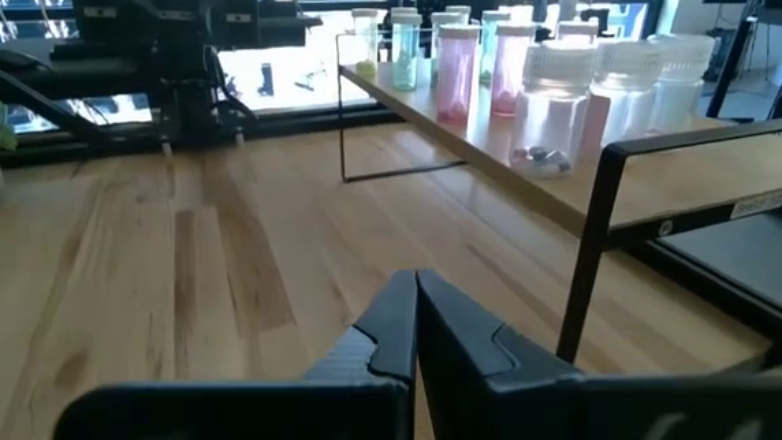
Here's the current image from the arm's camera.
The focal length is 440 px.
Query: Width across the white cap at pixel (558, 66), please. Answer in millimetres.
Result: About 20 mm.
